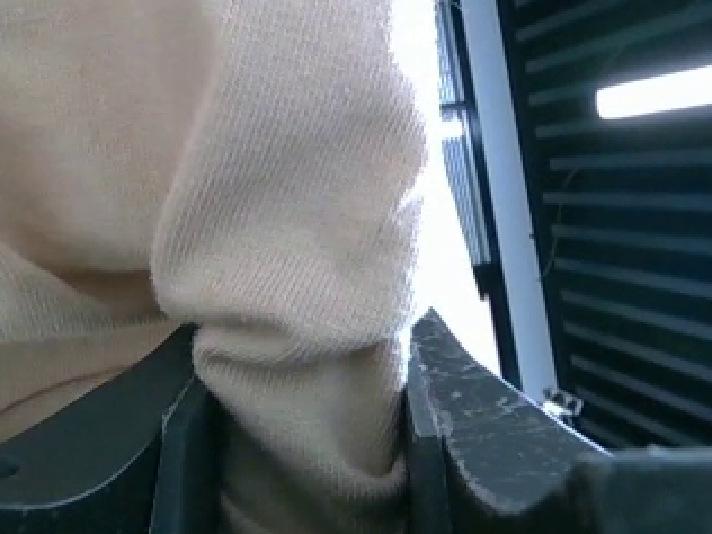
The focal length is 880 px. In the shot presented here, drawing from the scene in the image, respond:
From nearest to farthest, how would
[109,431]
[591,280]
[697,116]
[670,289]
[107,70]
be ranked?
[109,431] < [107,70] < [697,116] < [670,289] < [591,280]

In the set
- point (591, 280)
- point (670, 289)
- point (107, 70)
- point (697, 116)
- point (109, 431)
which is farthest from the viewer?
point (591, 280)

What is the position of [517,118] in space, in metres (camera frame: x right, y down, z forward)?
(0.712, -0.661, 3.871)

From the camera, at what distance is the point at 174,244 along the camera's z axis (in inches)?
3.61

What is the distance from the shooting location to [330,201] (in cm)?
8.9

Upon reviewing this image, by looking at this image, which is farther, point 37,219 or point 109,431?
point 37,219

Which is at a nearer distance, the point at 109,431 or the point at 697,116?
the point at 109,431

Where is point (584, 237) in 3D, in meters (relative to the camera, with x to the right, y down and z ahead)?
(0.922, -0.122, 3.561)

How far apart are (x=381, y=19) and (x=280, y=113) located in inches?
0.54

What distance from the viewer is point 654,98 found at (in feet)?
9.594

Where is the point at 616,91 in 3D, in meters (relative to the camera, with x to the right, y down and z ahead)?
(0.932, -0.631, 3.119)

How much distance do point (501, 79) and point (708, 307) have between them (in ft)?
4.792

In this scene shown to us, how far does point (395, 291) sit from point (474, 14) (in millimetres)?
3954

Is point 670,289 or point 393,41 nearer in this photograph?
point 393,41

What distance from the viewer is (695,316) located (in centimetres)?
296.7

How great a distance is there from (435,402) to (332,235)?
2.0 centimetres

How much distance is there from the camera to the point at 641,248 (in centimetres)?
320.1

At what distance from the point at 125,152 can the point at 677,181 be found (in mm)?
3022

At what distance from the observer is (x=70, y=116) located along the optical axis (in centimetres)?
11.6

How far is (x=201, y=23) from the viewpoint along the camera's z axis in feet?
0.291

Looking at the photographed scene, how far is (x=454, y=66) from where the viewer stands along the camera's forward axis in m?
3.881

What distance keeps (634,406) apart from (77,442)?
11.752 ft

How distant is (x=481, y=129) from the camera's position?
386.2 centimetres
